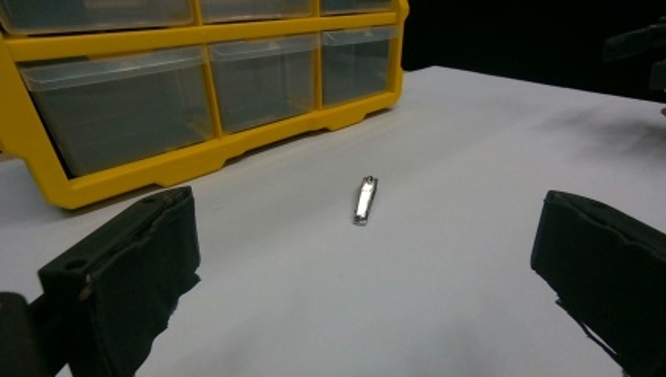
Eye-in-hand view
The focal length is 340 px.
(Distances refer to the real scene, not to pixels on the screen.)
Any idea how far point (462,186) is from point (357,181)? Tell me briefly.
Roughly 89 mm in a straight line.
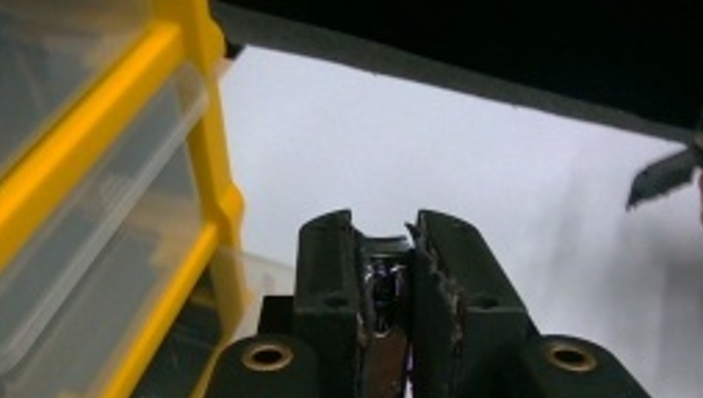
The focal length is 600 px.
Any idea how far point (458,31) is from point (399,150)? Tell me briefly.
Roughly 754 mm in a straight line.
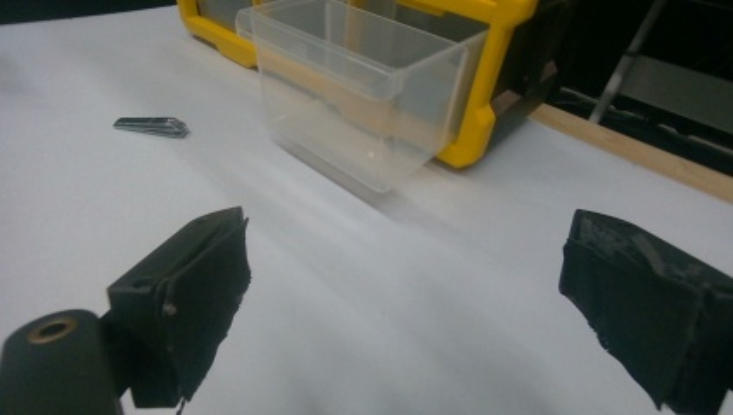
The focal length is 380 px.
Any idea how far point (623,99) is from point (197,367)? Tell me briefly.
Roughly 1713 mm in a straight line.
